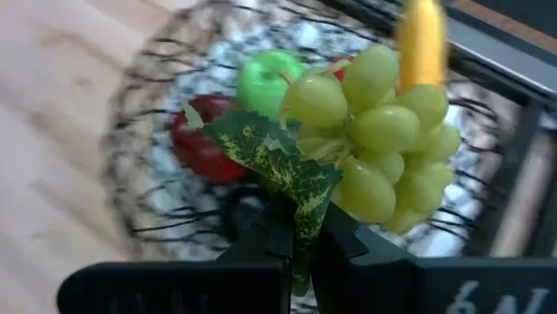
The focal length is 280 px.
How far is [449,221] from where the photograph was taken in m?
0.294

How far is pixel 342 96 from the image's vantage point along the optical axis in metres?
0.114

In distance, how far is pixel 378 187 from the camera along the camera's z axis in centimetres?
11.2

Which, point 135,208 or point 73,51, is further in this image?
point 73,51

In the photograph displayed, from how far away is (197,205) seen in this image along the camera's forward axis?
0.992 feet

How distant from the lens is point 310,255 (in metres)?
0.083

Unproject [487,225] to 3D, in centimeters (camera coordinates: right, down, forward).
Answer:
(21.8, 7.3, 29.0)

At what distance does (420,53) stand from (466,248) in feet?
0.658

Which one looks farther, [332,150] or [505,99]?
[505,99]

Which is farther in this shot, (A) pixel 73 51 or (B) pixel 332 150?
(A) pixel 73 51

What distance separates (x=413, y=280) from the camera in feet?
0.116

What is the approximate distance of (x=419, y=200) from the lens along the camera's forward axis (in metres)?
0.134

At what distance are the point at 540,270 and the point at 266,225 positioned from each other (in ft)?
0.172

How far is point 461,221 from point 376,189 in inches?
9.65

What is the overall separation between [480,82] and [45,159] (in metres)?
0.524

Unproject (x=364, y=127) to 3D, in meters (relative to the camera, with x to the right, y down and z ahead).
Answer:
(0.034, -0.011, 0.112)

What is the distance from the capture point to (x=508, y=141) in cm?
31.9

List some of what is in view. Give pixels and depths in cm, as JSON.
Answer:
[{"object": "mottled green leaf", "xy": [304, 214], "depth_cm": 8.3}]
